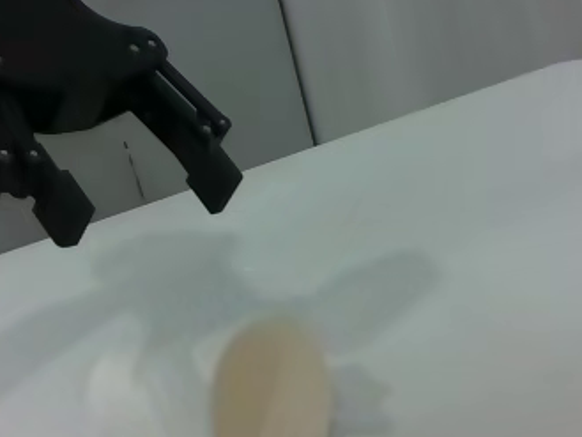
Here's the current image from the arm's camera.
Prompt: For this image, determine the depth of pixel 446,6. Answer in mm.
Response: I'd estimate 1389 millimeters.

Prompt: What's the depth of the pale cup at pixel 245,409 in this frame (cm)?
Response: Roughly 48.2 centimeters from the viewpoint.

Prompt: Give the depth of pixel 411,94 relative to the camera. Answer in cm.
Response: It's 158.4 centimeters away.

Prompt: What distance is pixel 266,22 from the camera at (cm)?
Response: Maybe 210.8 centimeters.

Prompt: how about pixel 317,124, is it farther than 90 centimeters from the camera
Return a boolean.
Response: true

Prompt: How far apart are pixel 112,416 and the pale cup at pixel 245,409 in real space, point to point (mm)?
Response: I get 67 millimeters.

